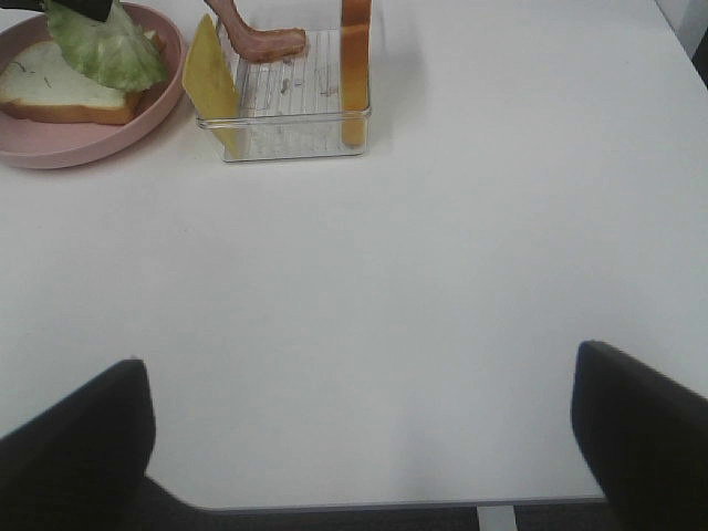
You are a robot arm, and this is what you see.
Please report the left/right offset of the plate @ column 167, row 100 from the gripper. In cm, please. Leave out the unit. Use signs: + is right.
-14.8
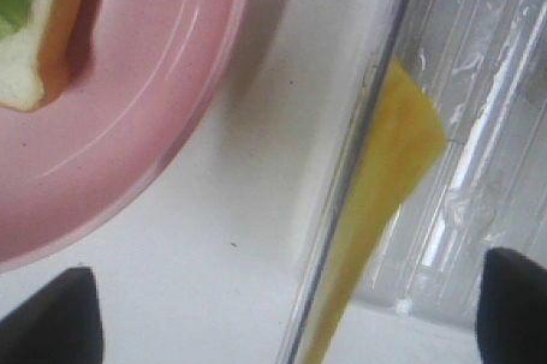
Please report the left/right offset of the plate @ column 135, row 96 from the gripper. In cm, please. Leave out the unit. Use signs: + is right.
-3.9
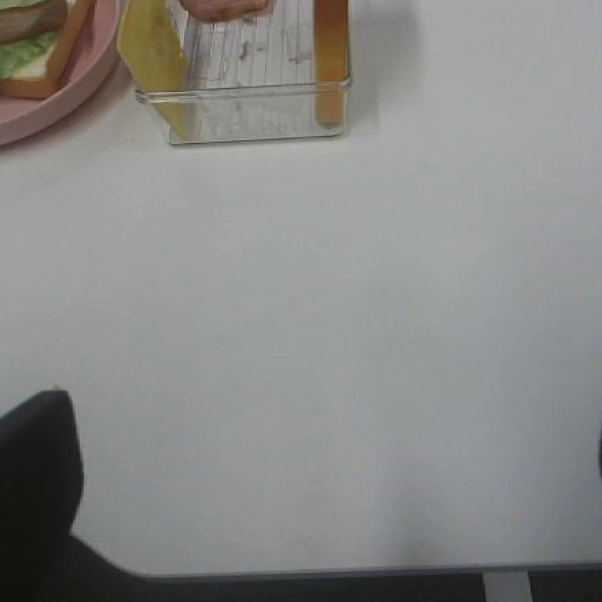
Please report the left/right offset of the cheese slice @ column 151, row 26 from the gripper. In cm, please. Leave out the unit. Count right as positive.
-10.4
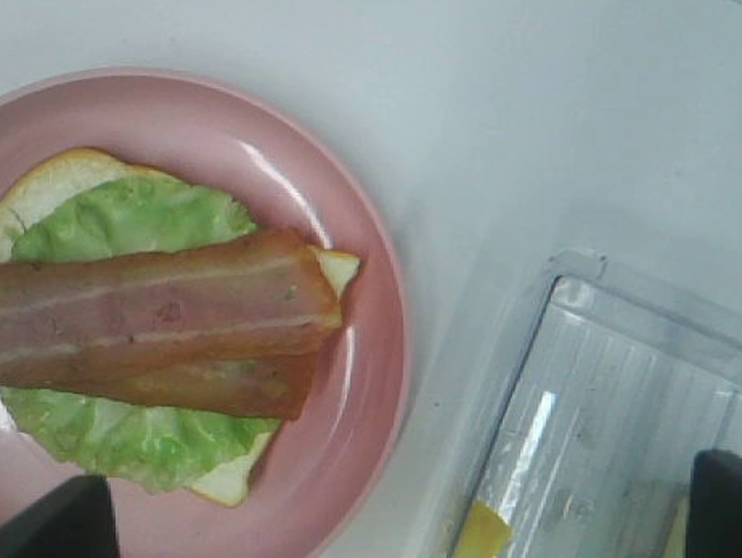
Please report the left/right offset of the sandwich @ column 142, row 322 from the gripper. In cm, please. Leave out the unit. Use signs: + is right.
-8.7
